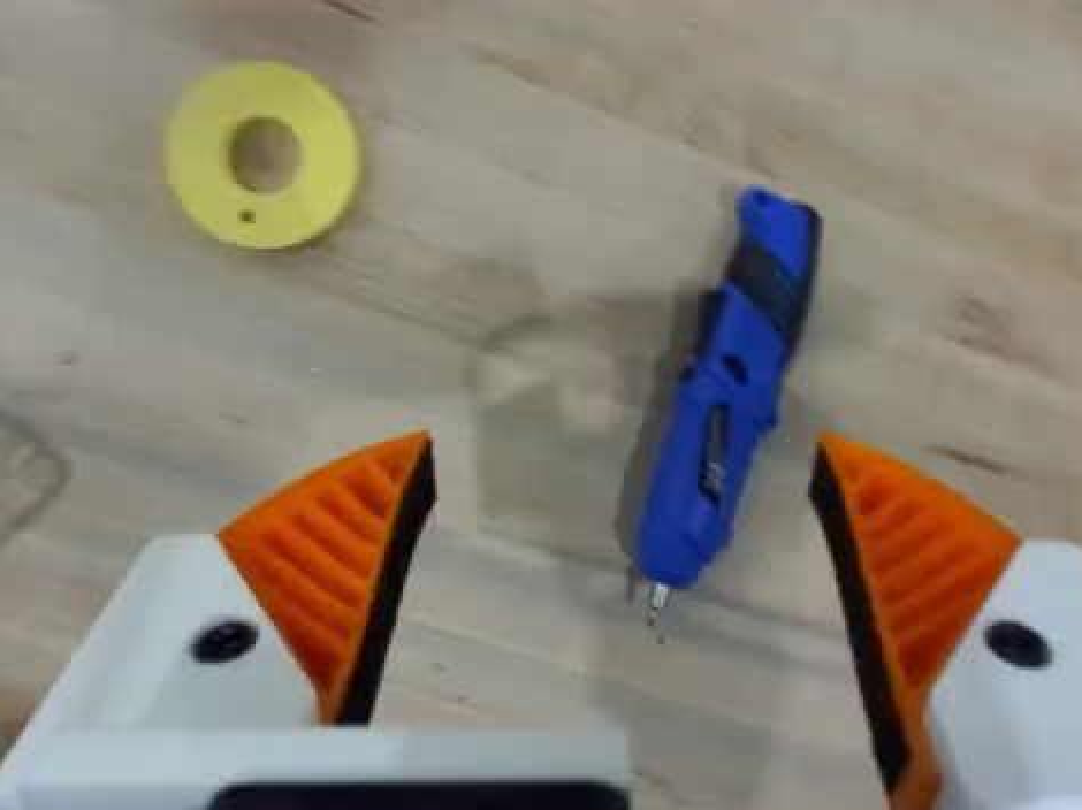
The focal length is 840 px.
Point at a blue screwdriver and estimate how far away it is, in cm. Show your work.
Pixel: (753, 309)
Opposite edges: (674, 587), (784, 199)
Apparent size = √((784 - 674)² + (587 - 199)²) = 403 px
Physical size ≈ 19.6 cm
Distance = focal length · physical size / apparent size = 840 · 19.6 / 403 = 40.9 cm
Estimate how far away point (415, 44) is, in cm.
41.8
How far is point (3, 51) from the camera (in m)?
0.40
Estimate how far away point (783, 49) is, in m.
0.43
